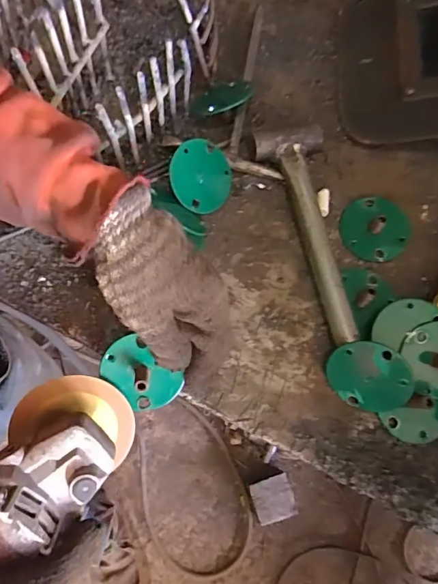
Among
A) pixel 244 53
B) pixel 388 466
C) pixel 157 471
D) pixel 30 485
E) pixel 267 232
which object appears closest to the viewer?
pixel 30 485

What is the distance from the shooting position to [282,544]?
1.10m

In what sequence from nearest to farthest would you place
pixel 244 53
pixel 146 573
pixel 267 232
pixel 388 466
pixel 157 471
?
pixel 388 466, pixel 267 232, pixel 244 53, pixel 146 573, pixel 157 471

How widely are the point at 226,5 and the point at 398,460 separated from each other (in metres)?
0.52

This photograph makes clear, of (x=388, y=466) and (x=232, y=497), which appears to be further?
(x=232, y=497)

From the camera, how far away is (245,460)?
1.14 meters

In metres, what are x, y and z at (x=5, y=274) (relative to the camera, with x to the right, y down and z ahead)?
(-0.190, -0.015, 0.394)

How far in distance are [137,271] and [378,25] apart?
0.41 meters

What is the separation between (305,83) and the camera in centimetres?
49.4

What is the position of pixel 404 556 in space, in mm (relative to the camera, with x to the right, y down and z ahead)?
(446, 634, 1063)

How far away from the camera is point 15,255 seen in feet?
1.32

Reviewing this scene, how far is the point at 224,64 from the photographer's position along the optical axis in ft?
1.60

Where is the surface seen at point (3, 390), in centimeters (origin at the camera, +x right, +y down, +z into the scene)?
(-21.9, 10.0, 45.0)

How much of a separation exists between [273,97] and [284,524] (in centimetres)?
101.9

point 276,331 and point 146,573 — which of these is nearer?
point 276,331

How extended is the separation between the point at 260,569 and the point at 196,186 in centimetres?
101.9

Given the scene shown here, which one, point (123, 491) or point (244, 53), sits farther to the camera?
point (123, 491)

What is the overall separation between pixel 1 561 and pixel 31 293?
20.5 cm

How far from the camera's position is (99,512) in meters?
0.99

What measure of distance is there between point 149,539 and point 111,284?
39.18 inches

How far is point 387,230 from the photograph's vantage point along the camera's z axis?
17.32 inches

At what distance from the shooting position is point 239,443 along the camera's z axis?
114.8cm

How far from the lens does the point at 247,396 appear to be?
386 millimetres
